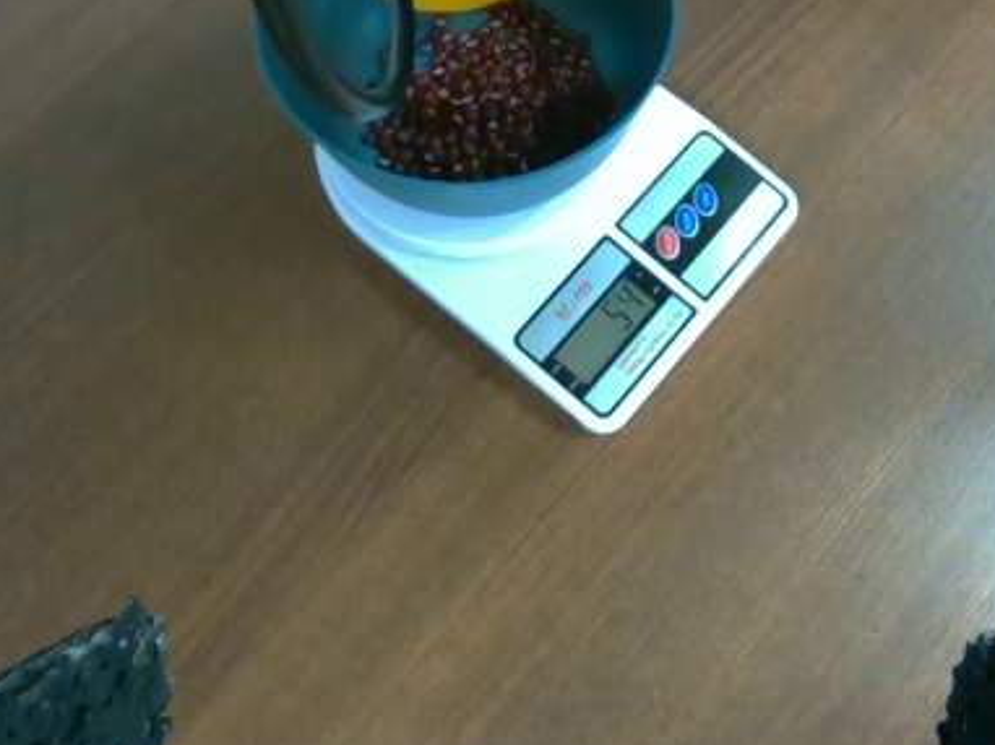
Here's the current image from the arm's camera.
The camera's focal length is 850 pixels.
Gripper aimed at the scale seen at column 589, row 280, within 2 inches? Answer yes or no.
no
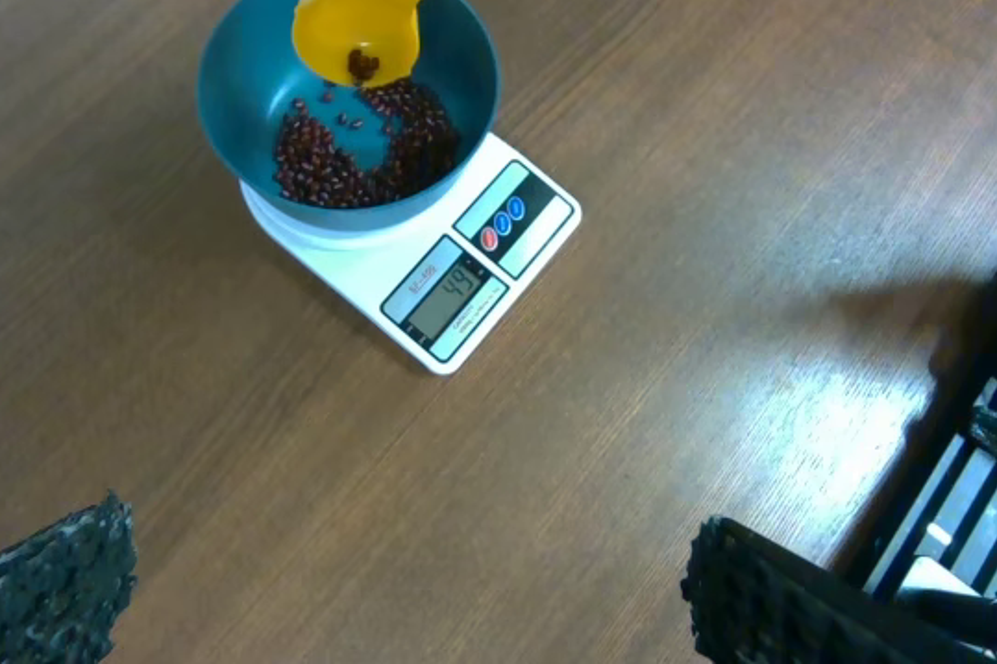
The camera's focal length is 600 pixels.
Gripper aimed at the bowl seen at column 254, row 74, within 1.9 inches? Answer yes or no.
no
